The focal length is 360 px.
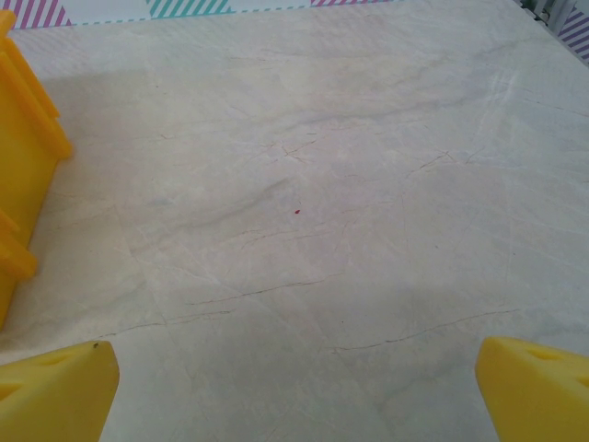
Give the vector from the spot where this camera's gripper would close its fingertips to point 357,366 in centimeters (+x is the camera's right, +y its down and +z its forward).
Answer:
(2.6, 2.4, 5.5)

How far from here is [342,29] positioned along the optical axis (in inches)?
13.25

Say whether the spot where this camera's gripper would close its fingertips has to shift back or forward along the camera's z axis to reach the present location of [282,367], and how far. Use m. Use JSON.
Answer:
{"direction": "forward", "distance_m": 0.056}

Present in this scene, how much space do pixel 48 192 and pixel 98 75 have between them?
0.136 m

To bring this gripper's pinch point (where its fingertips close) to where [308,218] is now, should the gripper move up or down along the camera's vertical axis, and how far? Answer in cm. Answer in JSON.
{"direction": "up", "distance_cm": 3.7}

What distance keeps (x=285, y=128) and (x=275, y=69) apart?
0.258 feet

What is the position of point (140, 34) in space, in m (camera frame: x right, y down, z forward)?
(-0.145, -0.181, 0.346)

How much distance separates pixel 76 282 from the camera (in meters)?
0.178

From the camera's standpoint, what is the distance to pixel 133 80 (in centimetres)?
29.4

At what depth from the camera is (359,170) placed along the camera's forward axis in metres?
0.218

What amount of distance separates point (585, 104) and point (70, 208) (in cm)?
34.5

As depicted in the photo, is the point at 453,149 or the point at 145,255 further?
the point at 453,149

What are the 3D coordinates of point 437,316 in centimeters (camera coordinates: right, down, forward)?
(6.6, 4.2, 16.0)

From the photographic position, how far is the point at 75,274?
18.1 cm

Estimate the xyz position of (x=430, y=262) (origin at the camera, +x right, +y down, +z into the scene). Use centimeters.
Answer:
(6.9, 2.0, 17.7)

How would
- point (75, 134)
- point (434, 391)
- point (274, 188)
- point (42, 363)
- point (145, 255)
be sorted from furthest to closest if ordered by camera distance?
point (75, 134) → point (274, 188) → point (145, 255) → point (434, 391) → point (42, 363)

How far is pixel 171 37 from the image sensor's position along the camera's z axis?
0.341 meters

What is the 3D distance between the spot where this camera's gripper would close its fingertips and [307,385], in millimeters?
60

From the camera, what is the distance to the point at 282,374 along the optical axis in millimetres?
147

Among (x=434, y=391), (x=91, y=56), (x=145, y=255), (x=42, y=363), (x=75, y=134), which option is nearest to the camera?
(x=42, y=363)

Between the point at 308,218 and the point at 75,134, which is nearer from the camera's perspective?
the point at 308,218

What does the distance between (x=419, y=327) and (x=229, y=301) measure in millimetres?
86

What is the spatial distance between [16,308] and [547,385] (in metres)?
0.207

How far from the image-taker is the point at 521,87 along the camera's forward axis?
266mm

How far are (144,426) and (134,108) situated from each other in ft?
0.718

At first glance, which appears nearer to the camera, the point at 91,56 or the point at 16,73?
the point at 16,73

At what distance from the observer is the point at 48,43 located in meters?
0.343
